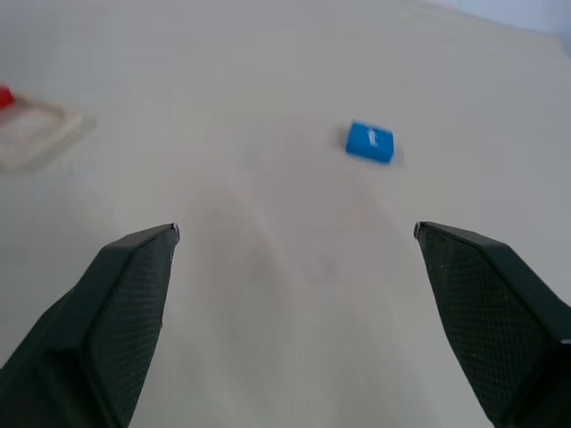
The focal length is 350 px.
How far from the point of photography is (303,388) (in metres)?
0.133

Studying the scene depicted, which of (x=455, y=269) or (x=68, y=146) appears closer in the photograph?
(x=455, y=269)

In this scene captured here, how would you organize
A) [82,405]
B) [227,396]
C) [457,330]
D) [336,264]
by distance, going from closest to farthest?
[82,405] → [457,330] → [227,396] → [336,264]

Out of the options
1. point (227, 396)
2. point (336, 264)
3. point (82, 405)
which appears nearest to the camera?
point (82, 405)

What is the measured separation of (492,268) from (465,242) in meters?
0.011

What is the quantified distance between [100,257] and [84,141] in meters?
0.166

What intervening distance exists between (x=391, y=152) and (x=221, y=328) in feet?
0.518

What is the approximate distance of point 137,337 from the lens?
0.074 metres

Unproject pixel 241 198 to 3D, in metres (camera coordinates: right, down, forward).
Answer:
(-0.022, -0.009, 0.196)

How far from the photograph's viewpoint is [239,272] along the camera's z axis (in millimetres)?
163

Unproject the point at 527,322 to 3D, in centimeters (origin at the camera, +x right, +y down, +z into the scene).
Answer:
(4.2, 1.9, 6.0)

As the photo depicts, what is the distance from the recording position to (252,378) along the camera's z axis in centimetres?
13.2

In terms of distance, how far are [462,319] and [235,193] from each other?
0.140 metres

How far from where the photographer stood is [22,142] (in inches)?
7.70

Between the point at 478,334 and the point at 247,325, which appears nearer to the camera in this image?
the point at 478,334

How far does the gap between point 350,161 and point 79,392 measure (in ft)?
0.670

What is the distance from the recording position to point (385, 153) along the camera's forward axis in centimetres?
23.1

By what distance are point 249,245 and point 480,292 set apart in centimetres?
11.8

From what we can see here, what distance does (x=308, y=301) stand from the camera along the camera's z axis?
159 mm

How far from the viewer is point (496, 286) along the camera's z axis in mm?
67

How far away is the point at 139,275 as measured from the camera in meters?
0.075

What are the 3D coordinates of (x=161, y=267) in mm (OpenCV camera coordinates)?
(-30, 14, 90)

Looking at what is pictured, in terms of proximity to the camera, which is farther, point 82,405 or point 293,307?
point 293,307
